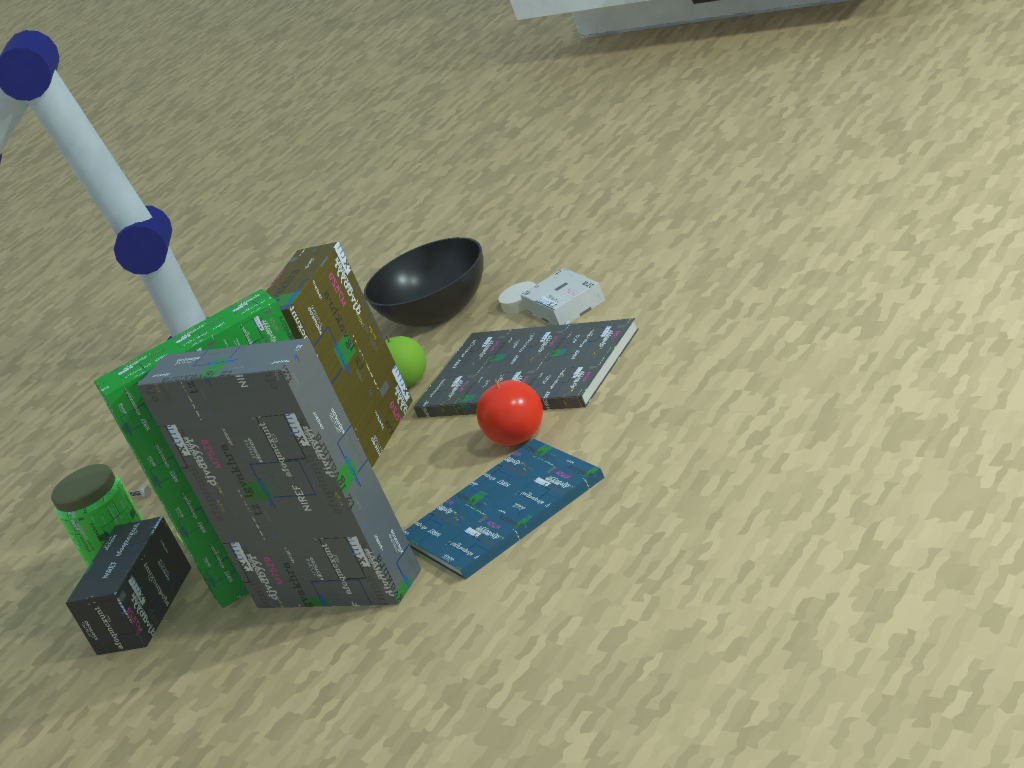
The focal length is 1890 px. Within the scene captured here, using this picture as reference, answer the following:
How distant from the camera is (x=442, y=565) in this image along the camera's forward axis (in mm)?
1936

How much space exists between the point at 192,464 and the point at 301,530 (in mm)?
129

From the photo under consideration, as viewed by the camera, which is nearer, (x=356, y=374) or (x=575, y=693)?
(x=575, y=693)

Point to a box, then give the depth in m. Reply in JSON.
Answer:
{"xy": [129, 586], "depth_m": 2.008}

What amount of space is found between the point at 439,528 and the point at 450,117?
49.31 inches

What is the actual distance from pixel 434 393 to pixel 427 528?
0.287 metres

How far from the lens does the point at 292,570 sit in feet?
6.366

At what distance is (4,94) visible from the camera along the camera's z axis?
7.964 feet

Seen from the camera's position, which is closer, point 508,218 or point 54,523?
point 54,523

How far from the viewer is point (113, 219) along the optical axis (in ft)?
8.217

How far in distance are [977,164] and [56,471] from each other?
1.232 m

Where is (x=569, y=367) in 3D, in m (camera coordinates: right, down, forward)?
(0.066, -0.019, 2.167)

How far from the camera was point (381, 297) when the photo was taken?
2.476m

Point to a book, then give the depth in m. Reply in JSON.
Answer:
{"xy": [532, 361], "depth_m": 2.213}

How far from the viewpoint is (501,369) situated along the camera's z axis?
2.225m

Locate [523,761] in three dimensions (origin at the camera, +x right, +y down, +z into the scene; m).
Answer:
(0.010, 0.324, 1.624)

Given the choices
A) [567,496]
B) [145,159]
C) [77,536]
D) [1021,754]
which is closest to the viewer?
[1021,754]

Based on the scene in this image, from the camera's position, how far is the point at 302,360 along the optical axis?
180.4 cm

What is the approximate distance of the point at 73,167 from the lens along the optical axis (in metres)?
2.474
